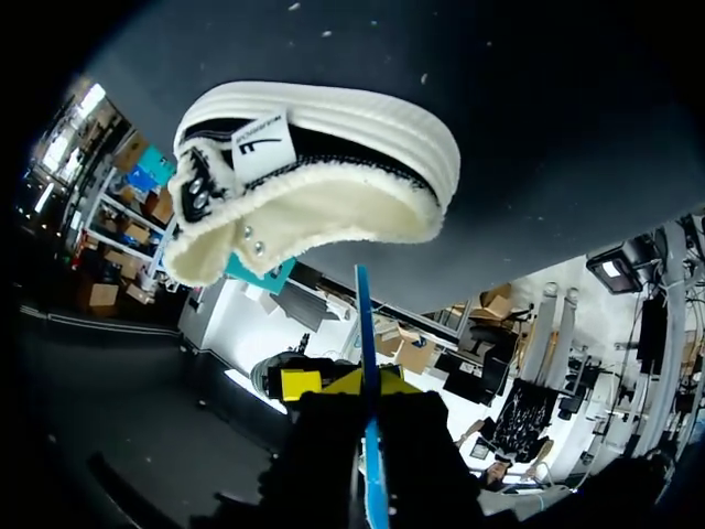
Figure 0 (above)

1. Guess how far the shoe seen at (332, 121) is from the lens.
0.089 m.
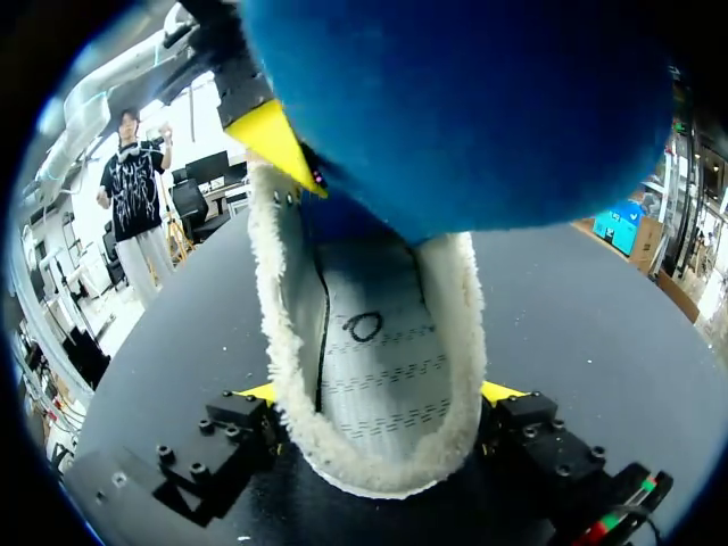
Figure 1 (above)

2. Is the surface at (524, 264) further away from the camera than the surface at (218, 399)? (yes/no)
Yes.
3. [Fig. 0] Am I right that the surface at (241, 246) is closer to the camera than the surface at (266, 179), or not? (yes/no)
No.
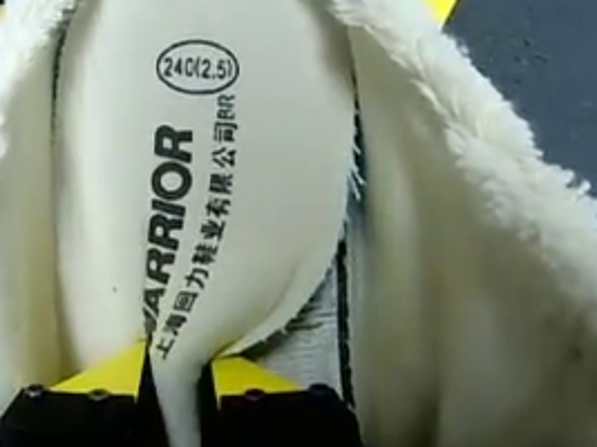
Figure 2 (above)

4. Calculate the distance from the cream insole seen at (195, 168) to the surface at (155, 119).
0.013 m.
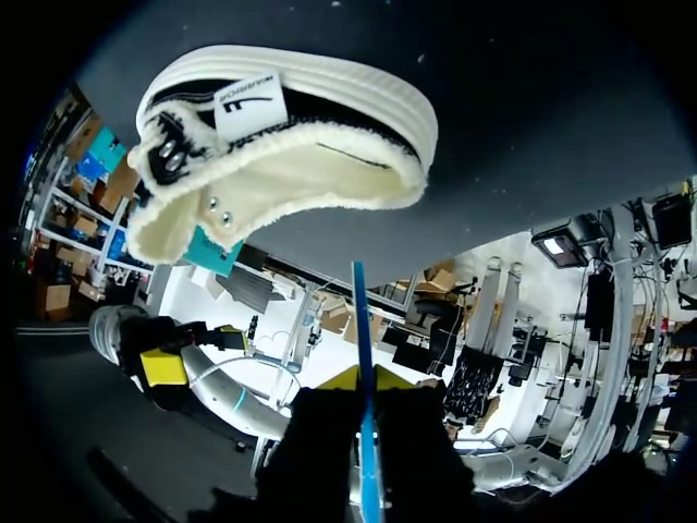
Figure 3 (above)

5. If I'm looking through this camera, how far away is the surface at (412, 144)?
0.092 m.
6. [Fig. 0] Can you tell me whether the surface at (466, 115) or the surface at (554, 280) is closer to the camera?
The surface at (466, 115).
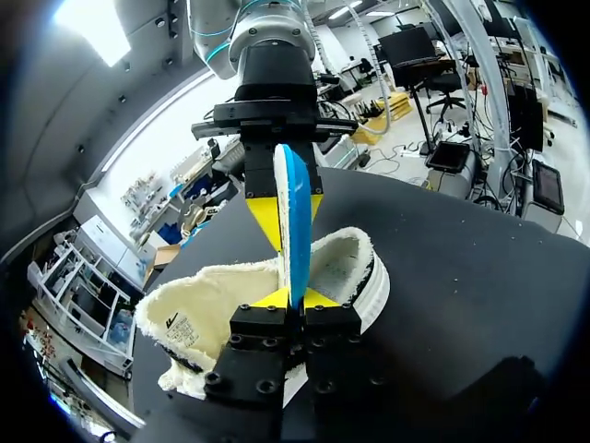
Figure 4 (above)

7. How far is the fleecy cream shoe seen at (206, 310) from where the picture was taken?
0.122 m.
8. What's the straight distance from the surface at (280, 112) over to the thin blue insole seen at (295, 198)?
0.092 m.
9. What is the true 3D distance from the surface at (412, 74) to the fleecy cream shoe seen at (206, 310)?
1.642 m.
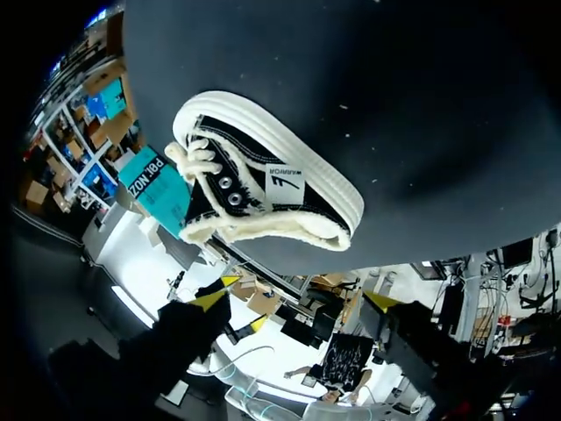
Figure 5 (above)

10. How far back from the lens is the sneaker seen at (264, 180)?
0.154 m.
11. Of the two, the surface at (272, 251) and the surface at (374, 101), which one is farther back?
The surface at (272, 251).
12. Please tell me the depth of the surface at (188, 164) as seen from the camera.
0.148 m.
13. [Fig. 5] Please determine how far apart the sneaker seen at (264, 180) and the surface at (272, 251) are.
0.404 m.
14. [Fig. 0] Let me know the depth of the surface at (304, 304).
3.145 m.
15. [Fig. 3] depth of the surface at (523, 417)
2.850 m.
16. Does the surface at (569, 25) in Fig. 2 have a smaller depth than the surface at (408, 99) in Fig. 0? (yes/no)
No.
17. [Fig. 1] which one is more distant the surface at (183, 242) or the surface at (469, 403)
The surface at (183, 242).
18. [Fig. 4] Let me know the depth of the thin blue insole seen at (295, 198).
0.074 m.
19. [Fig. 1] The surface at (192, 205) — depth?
1.697 m.
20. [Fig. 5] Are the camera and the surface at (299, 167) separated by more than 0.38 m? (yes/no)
No.
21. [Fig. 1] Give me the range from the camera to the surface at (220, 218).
1.922 m.
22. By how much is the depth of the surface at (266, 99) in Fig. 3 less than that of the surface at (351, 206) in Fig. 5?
0.097 m.
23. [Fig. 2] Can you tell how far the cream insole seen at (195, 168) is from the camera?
0.091 m.
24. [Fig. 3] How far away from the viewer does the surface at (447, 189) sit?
0.162 m.
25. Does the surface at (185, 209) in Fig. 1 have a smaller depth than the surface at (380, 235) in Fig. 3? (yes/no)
No.
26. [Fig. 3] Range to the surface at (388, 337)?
3.079 m.
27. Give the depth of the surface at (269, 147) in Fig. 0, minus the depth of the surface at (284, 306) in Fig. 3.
-2.943 m.
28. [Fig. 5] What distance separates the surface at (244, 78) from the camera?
0.130 m.
